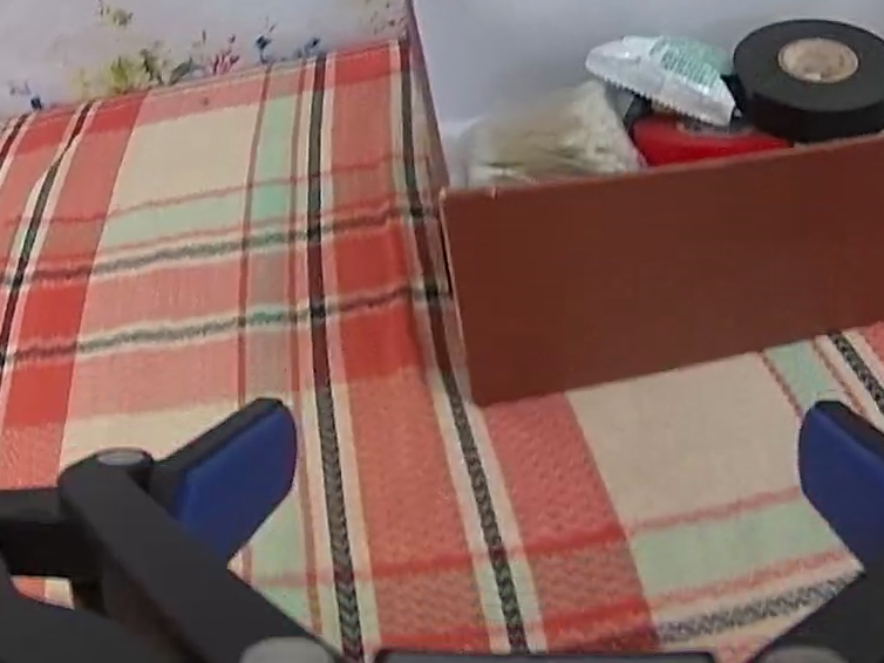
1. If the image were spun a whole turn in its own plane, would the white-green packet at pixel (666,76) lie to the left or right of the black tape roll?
Left
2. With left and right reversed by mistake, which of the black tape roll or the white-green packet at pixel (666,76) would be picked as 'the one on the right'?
The white-green packet
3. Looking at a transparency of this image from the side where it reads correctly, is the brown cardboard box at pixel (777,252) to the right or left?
Right
